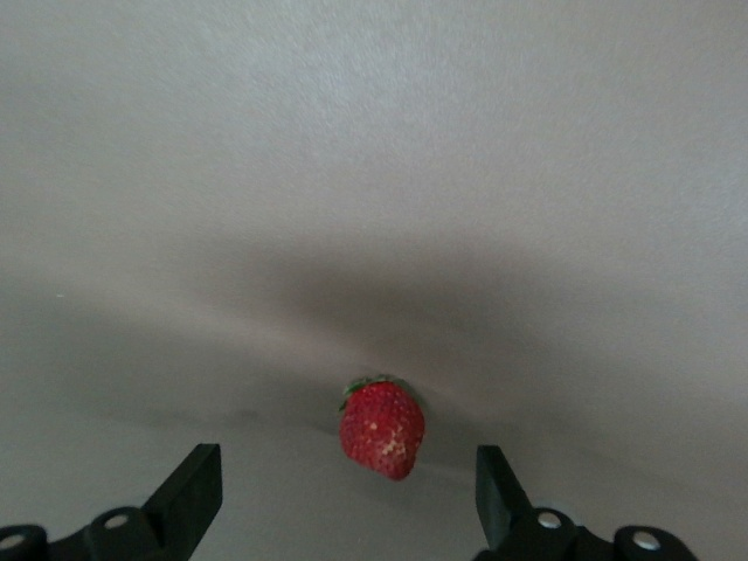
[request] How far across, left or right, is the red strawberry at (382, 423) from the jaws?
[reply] 1.2 centimeters right
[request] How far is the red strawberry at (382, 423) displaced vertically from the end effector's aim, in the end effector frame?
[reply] 1.6 centimeters up
